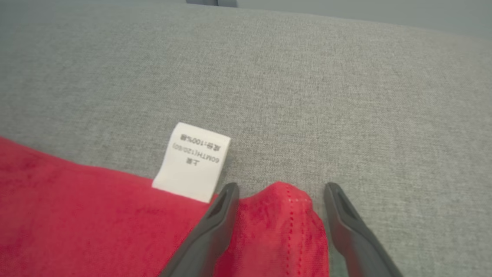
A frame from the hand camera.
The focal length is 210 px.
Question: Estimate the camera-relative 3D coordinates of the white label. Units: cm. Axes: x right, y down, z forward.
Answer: (-3.7, 0.3, 9.2)

